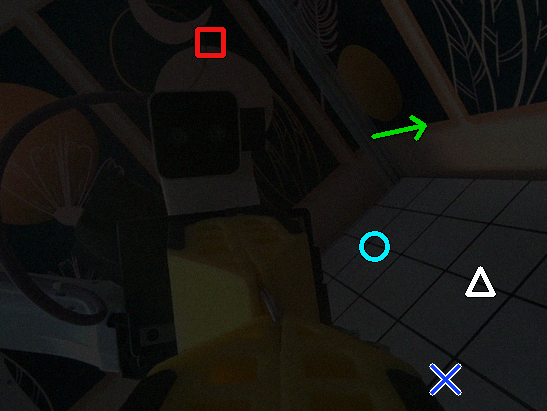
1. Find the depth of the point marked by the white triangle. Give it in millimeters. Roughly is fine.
427
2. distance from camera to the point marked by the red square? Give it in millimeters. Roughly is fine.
709
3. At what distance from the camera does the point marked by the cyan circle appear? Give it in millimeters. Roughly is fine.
647
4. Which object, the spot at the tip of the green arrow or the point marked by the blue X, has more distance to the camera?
spot at the tip of the green arrow
